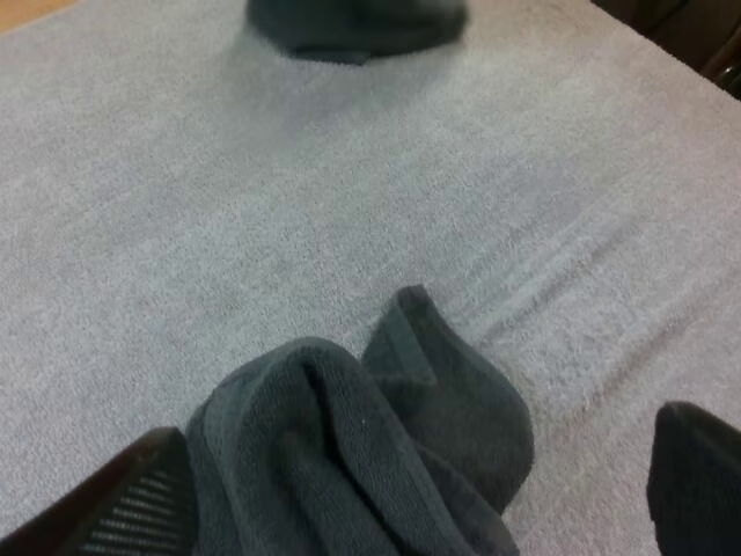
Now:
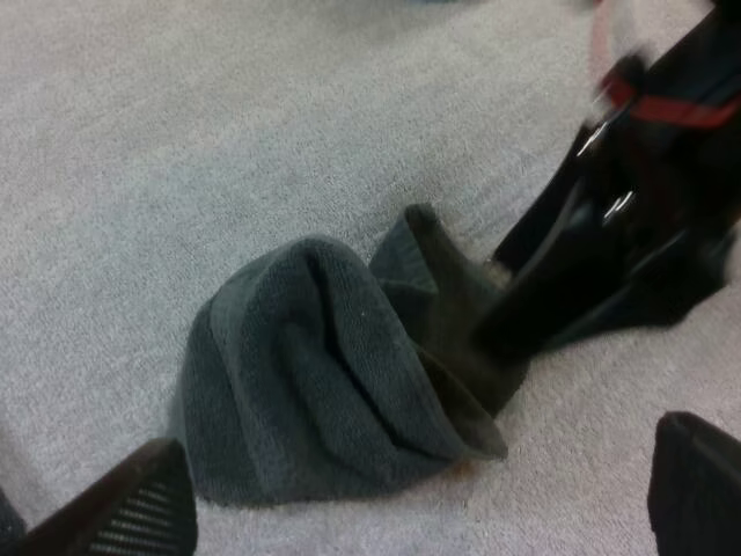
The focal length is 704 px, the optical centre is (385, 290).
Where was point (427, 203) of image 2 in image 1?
[419, 284]
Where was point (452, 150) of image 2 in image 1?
[440, 227]
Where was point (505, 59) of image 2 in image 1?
[487, 133]
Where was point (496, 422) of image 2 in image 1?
[504, 517]
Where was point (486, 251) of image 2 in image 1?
[482, 331]
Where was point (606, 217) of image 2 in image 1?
moved
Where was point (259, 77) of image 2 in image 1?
[245, 163]
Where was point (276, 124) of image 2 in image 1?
[263, 210]
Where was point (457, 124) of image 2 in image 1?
[445, 201]
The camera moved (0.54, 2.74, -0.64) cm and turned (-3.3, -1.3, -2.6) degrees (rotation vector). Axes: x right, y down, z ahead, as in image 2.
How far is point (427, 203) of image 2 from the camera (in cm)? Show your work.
Match in image 1: (419, 284)
Lens distortion: small
Corrected for the turn = (419, 284) rotated by (3.3, 1.3, 2.6) degrees = (436, 245)
Shift in y = 245 − 203 = 42 px
Pixels from centre = 245 − 290 = -45 px
Depth = (focal length × move down − pixels from centre × move ahead) ÷ shift = (704 × 2.74 − (-45) × (-0.64)) ÷ 42 = (1928.96 − 28.8) ÷ 42 = 1900.16 ÷ 42 = 45.2 cm
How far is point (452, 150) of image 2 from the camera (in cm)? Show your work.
Match in image 1: (440, 227)
Lens distortion: small
Corrected for the turn = (440, 227) rotated by (3.3, 1.3, 2.6) degrees = (460, 189)
Shift in y = 189 − 150 = 39 px
Pixels from centre = 189 − 290 = -101 px
Depth = (focal length × move down − pixels from centre × move ahead) ÷ shift = (704 × 2.74 − (-101) × (-0.64)) ÷ 39 = (1928.96 − 64.64) ÷ 39 = 1864.32 ÷ 39 = 47.8 cm
